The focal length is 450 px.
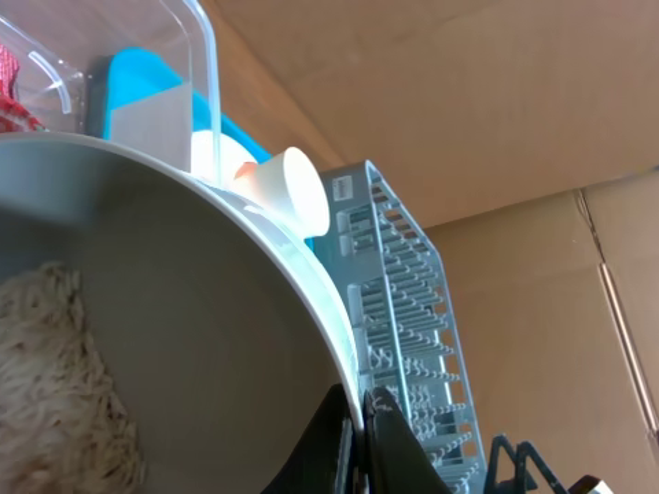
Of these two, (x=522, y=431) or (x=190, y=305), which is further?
(x=522, y=431)

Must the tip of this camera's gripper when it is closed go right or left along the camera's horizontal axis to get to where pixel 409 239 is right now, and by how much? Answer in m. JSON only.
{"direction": "right", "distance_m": 0.148}

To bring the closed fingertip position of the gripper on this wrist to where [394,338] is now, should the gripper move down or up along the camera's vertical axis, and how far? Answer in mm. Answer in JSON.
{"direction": "down", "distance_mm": 68}

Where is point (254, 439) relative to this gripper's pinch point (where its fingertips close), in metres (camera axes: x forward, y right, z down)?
(0.039, -0.028, 0.024)

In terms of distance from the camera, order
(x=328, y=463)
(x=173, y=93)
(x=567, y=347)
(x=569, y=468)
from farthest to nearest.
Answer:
(x=567, y=347), (x=569, y=468), (x=173, y=93), (x=328, y=463)

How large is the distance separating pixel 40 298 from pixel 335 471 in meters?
0.112

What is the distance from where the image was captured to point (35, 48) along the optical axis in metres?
0.282

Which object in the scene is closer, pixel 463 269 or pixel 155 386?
pixel 155 386

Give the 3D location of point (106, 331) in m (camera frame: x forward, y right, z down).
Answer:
(0.142, -0.068, 0.026)

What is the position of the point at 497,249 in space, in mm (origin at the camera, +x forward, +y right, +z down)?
(1142, 442, 5)

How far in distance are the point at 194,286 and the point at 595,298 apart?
3.608ft

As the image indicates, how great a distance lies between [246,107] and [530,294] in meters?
0.854

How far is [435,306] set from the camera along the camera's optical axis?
960 mm

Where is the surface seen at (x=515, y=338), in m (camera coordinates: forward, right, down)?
(1.056, 0.454, 0.223)

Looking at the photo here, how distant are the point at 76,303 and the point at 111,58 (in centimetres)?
25.0

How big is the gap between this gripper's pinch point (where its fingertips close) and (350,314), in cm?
42.9

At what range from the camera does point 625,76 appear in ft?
2.261

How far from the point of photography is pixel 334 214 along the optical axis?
56.7 cm

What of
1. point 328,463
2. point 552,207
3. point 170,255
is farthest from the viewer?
point 552,207

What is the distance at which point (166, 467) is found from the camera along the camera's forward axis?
144 mm

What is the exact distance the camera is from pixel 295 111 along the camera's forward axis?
672 mm

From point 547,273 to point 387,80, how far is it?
68.7 cm

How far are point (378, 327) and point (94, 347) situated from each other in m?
0.390

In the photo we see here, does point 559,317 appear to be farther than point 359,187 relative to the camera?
Yes

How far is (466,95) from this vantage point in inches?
27.61

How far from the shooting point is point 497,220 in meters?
1.166

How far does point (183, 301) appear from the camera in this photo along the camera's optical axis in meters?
0.136
